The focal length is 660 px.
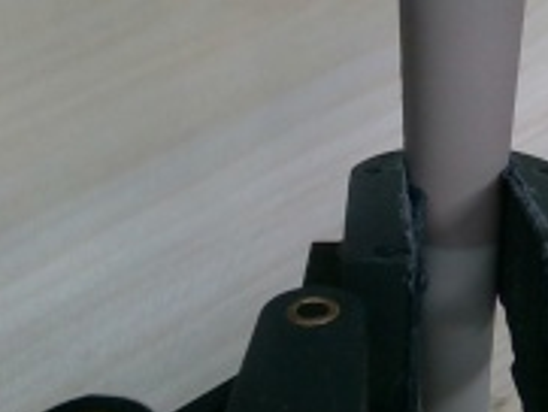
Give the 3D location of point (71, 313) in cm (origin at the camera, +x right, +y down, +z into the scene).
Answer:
(-5.5, 2.9, 19.7)

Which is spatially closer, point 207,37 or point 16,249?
point 16,249

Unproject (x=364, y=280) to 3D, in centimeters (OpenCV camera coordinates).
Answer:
(1.1, 0.9, 7.6)

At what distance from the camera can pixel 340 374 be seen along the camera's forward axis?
6.2cm

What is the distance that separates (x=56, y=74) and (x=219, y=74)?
0.05 metres

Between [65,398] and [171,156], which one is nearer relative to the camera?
[65,398]

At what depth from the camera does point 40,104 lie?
226 millimetres

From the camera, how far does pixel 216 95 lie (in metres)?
0.22

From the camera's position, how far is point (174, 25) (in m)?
0.24

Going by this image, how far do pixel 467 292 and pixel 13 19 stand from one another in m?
0.20

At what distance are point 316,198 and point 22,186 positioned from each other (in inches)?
3.46

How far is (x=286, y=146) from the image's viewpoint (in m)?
0.21

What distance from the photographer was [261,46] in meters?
0.23

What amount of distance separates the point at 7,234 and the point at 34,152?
2.7 centimetres

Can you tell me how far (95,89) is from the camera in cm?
22.7

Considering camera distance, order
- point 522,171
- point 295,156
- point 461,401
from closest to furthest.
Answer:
point 522,171 < point 461,401 < point 295,156

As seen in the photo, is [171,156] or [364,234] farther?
[171,156]

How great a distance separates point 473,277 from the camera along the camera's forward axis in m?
0.09

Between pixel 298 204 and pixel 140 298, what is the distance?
52mm

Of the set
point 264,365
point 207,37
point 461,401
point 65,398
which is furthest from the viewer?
point 207,37

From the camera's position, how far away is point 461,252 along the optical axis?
0.09 metres

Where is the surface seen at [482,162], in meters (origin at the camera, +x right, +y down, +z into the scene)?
(0.027, -0.006, 0.083)

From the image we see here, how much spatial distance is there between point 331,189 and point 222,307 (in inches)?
1.90
